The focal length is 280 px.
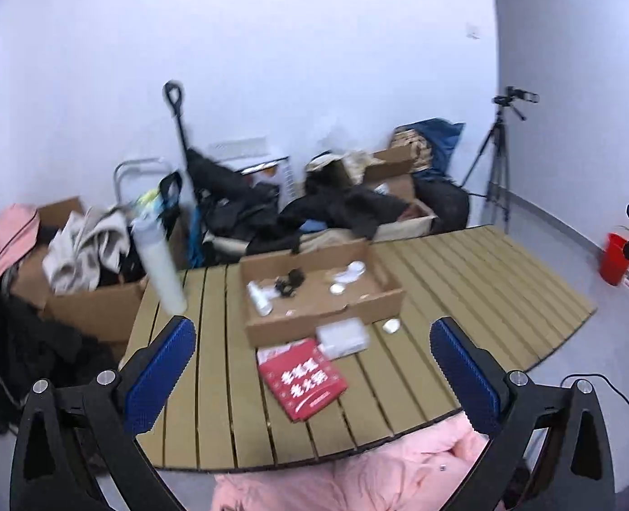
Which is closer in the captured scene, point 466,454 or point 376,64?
point 466,454

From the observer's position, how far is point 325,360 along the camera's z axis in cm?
41.2

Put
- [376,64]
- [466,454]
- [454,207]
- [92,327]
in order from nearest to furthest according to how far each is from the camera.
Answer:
[466,454]
[92,327]
[454,207]
[376,64]

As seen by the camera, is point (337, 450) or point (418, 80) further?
point (418, 80)

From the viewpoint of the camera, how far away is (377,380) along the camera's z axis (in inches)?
16.58

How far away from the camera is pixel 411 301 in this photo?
22.75 inches

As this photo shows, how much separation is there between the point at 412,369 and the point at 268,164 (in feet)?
2.904

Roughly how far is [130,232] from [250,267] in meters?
0.408

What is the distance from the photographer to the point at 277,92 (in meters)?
0.961

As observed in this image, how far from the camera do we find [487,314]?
52.0cm

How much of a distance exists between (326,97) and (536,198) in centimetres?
215.3

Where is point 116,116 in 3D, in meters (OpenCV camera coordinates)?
(-0.813, -0.556, 0.823)

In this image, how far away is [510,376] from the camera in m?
0.064

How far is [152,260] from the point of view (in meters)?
0.463

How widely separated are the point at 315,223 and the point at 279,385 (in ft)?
2.287

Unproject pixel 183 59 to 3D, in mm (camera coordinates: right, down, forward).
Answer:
(-508, -751, 790)

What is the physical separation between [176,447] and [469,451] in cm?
43.4

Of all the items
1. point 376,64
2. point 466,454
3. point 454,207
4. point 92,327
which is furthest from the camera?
point 376,64

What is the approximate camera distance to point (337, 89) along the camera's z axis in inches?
39.47

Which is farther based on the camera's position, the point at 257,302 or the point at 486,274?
the point at 486,274

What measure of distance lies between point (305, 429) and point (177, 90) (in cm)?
100.4

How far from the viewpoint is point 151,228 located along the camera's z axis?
442 millimetres

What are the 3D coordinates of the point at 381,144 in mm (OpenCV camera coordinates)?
(306, -500, 1164)
